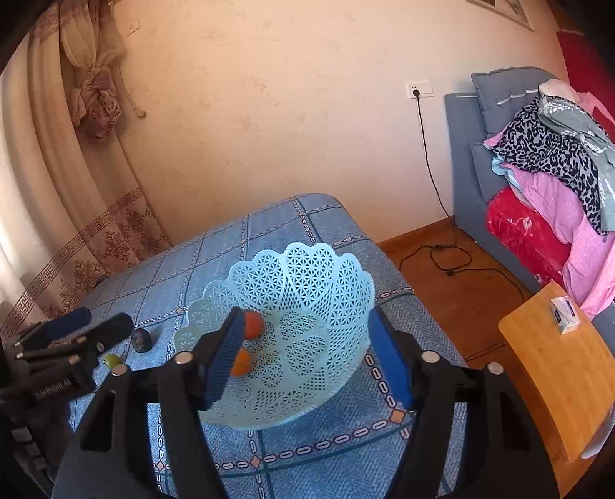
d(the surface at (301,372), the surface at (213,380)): 153 millimetres
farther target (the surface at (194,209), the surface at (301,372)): The surface at (194,209)
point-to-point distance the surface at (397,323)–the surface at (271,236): 283 millimetres
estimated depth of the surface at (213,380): 73 millimetres
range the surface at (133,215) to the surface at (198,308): 1069 millimetres
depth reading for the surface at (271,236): 435 millimetres
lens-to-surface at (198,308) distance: 264 millimetres
